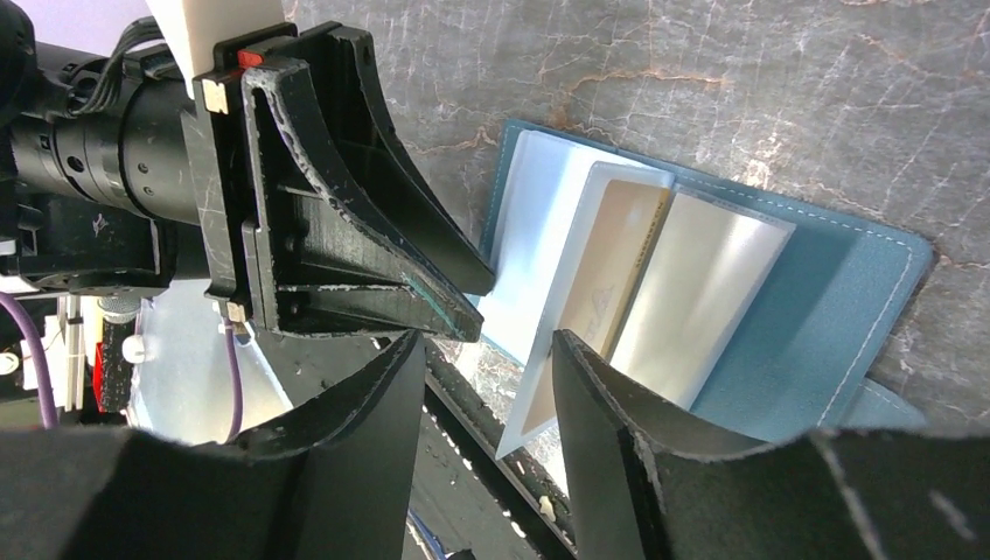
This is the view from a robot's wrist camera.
With respect to the fingers, the blue cover located at 781,387 is located on the right.
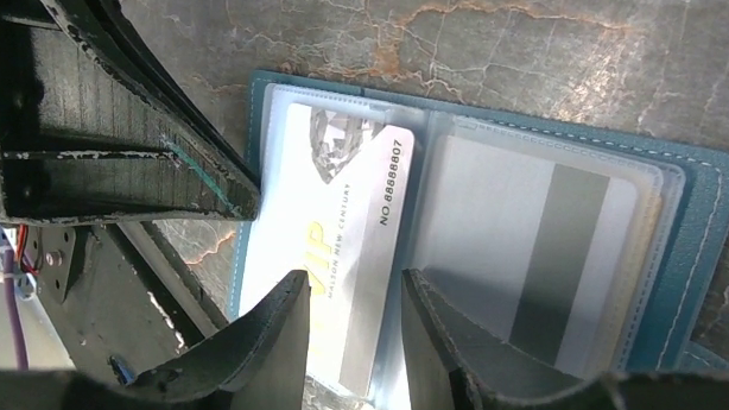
With respect to the fingers, the whitish-grey credit card located at 325,227 is located on the left.
